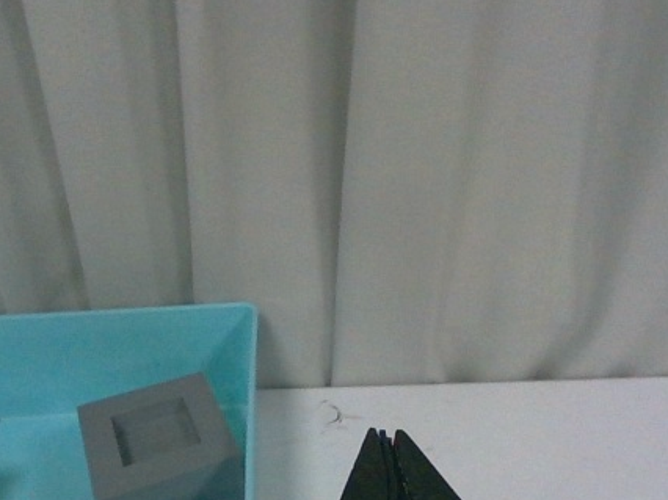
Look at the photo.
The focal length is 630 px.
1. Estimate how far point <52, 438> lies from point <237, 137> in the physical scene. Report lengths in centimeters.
They're about 29.5 cm apart.
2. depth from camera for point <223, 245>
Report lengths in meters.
Approximately 0.470 m.
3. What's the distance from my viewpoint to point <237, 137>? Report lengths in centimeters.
Estimated at 42.6 cm.
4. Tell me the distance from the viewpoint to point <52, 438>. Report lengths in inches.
It's about 19.6 in away.
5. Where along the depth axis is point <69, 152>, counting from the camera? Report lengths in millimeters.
It's about 428 mm away.
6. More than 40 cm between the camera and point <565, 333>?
Yes.
